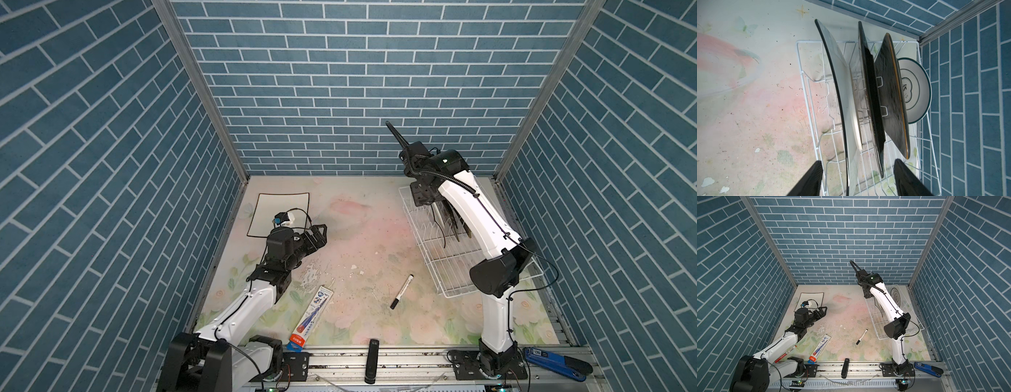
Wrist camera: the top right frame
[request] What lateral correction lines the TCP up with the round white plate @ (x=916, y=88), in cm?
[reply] 16.3 to the right
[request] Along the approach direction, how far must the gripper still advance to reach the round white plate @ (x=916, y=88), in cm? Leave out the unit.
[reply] 21.8
